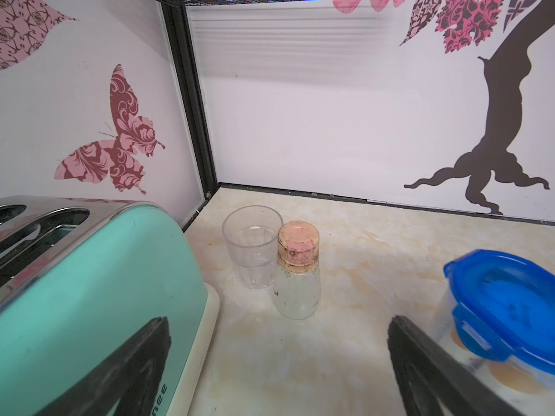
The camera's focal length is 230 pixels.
**Question:** closer one? the point at (x=419, y=322) / the point at (x=405, y=194)
Tell me briefly.
**Answer:** The point at (x=419, y=322) is closer to the camera.

**Question:** Report the depth value at the cork jar at (x=296, y=274). A rough figure will do. Tell me briefly.
**Answer:** The depth is 27 centimetres.

**Question:** depth of the point at (x=408, y=375)
A rough figure will do. Tell me briefly.
**Answer:** I'd estimate 9 centimetres.

